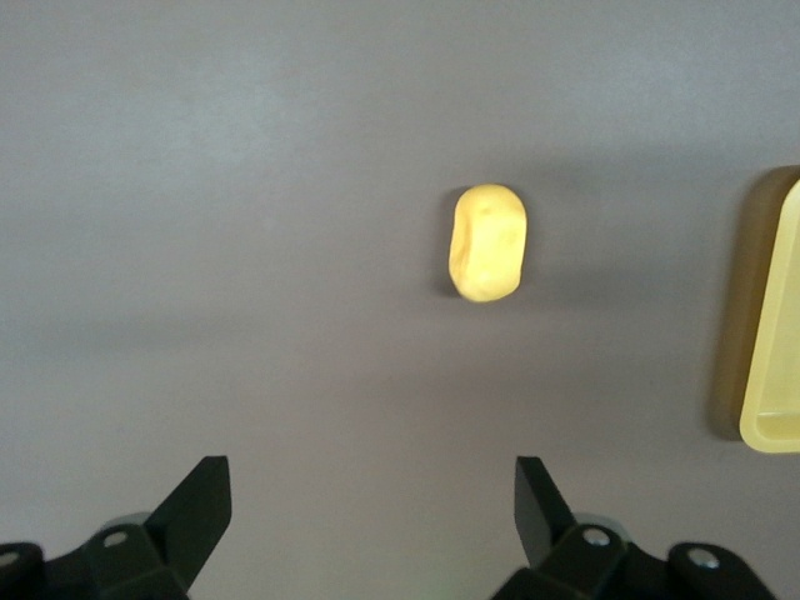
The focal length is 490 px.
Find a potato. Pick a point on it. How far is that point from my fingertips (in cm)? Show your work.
Where the fingertips would meet: pixel (373, 488), depth ~ 16.4 cm
Potato: pixel (488, 244), depth ~ 36.3 cm
Forward = object depth - fingertip depth = 36.3 - 16.4 = 19.9 cm
Right of the fingertips ~ 7.3 cm
Down from the fingertips ~ -10.8 cm
Distance = sqrt(forward**2 + right**2 + down**2) = sqrt(19.9**2 + 7.3**2 + (-10.8)**2) = 23.8 cm
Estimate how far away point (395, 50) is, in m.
0.361
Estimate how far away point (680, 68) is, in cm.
36.2
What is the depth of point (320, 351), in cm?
43.6
